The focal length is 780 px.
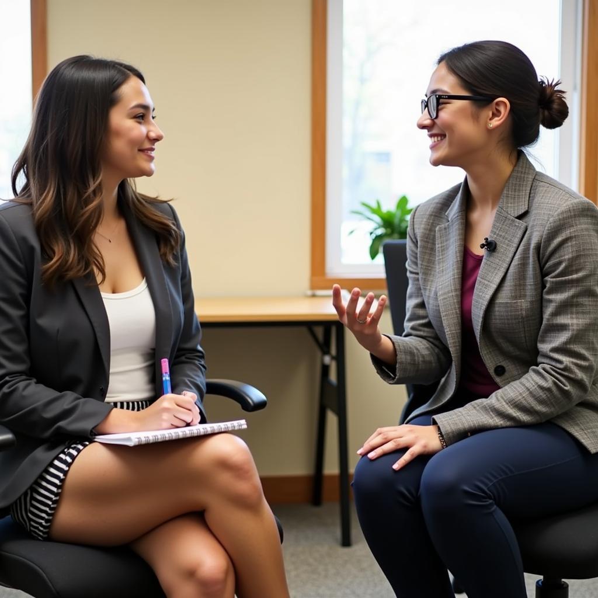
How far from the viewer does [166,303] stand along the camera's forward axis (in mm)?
1684

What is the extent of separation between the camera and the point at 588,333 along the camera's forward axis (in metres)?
1.53

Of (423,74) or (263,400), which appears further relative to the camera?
(423,74)

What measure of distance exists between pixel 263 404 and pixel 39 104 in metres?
0.79

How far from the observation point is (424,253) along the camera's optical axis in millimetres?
1817

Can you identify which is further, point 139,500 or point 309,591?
point 309,591

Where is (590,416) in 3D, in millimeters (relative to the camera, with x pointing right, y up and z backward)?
(580, -233, -1561)

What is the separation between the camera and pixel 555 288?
1.54 meters

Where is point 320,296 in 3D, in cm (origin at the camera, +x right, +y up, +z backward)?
(8, 1, -309)

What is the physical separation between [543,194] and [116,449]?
3.27 ft

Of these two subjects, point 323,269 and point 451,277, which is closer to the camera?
point 451,277

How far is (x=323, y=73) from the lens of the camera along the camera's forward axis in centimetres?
301

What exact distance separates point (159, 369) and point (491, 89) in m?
0.92

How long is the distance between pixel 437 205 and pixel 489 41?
384 mm

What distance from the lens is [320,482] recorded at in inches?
122

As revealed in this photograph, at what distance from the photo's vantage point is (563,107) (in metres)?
1.70

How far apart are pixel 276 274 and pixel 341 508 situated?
93 centimetres

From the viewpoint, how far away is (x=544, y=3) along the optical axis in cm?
316

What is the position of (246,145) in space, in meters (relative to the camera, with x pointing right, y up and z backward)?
(-0.20, 0.59, -3.03)

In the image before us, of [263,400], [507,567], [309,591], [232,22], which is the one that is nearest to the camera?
[507,567]

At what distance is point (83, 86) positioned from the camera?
5.34 ft

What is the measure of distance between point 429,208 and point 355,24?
4.98 ft

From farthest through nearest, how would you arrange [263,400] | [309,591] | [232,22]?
1. [232,22]
2. [309,591]
3. [263,400]
